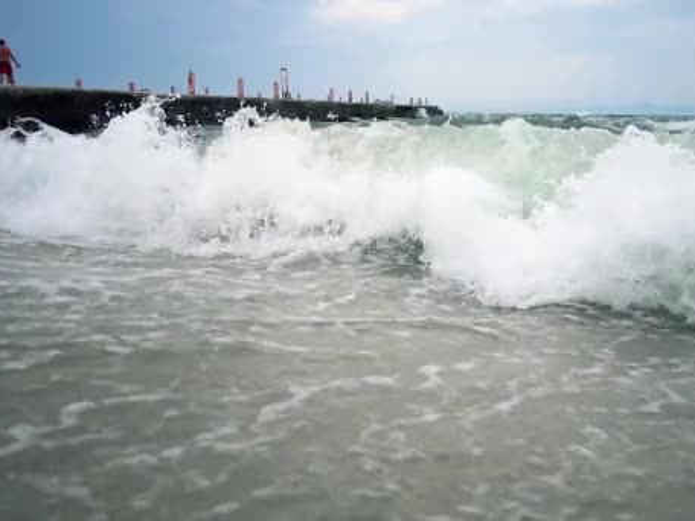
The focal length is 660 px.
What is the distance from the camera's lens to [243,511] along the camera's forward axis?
6.81 ft

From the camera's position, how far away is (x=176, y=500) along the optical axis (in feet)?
6.94

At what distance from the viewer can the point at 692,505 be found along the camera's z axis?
2.15 meters

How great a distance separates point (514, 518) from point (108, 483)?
4.29ft

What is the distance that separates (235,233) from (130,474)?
16.4ft

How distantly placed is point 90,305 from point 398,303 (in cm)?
200

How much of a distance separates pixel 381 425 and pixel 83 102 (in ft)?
76.1

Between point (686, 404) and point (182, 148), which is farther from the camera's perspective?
point (182, 148)

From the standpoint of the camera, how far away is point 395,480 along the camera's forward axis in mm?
2270

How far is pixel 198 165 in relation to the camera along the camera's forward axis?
8449 mm

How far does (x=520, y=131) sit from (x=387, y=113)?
45.9m

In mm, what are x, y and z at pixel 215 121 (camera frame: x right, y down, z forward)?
(-5960, -6326, 30416)

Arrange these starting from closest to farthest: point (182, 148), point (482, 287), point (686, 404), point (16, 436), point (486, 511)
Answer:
point (486, 511)
point (16, 436)
point (686, 404)
point (482, 287)
point (182, 148)

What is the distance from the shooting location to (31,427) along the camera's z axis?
8.38ft

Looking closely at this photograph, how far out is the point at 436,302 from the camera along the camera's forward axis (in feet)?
15.3

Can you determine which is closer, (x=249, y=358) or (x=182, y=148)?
(x=249, y=358)

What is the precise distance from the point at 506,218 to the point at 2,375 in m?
4.27

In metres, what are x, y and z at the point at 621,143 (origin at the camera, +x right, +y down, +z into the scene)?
(2.35, -1.00, 5.60)

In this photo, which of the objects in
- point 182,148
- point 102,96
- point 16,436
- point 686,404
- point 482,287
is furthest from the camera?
point 102,96

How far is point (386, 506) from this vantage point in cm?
211

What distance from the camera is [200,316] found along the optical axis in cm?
414

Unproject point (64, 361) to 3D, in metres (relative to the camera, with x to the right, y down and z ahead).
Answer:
(-1.35, 0.49, 3.25)

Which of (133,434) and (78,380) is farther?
(78,380)
